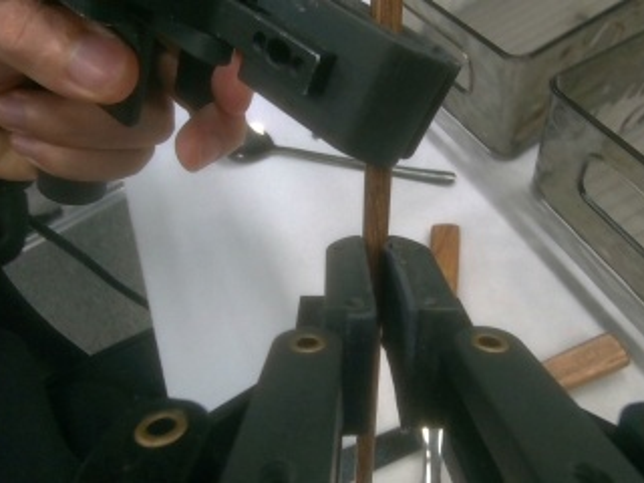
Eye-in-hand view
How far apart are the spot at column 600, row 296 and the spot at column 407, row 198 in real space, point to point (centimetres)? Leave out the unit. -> 11.9
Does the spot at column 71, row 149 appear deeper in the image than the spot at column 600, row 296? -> No.
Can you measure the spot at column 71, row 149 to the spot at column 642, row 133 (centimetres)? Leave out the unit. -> 29.7
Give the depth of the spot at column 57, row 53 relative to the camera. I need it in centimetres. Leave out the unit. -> 9.9
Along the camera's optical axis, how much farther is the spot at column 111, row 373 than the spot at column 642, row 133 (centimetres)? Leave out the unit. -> 14.8
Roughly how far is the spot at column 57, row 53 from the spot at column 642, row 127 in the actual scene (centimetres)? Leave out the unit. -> 30.0
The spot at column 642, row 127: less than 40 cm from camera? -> Yes.
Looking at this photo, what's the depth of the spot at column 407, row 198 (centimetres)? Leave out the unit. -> 27.6
